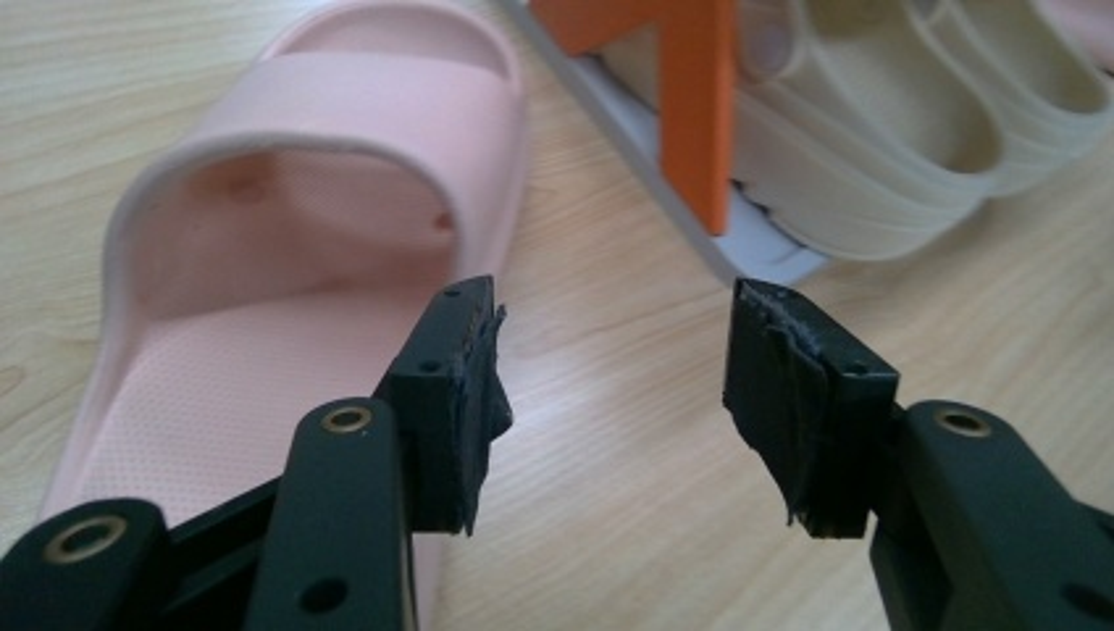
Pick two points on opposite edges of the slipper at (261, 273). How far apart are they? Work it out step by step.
Physical size: about 19.1 cm
Edge pixels: (56, 471), (502, 43)
Size in pixels = sqrt((502 - 56)^2 + (471 - 43)^2) = 618 px
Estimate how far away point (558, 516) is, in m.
0.177
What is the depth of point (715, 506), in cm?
19.2
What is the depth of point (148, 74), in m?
0.213
